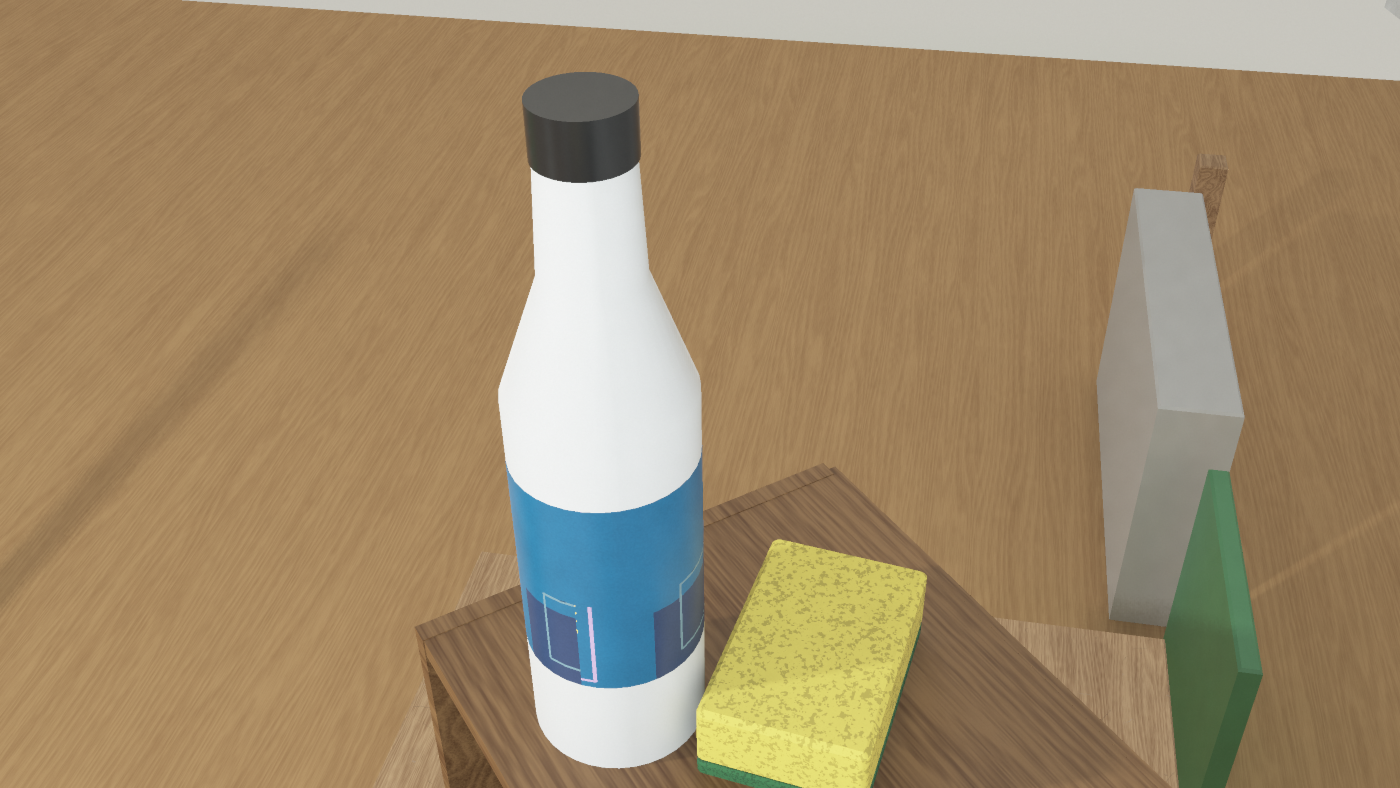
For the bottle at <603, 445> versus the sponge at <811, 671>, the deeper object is the sponge.
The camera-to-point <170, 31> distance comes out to 179.8in.
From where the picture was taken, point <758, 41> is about 175.1in away.
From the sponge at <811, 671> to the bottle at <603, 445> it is 5.0in.
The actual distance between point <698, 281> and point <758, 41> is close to 56.2in.
